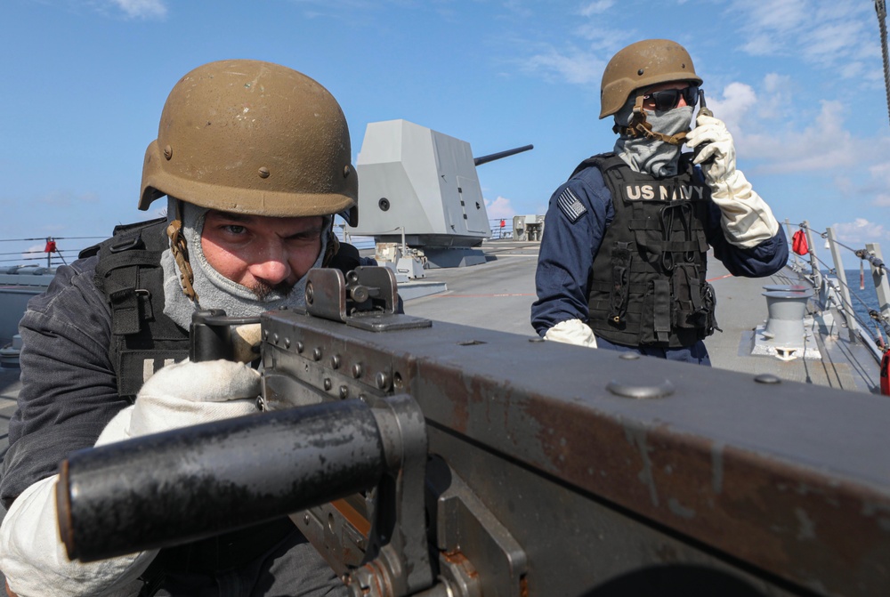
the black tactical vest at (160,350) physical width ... 0.46 m
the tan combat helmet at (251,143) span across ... 0.25 m
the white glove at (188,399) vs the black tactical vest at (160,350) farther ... the black tactical vest
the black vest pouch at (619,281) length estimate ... 0.14 m
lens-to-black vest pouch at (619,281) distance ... 1.45 m
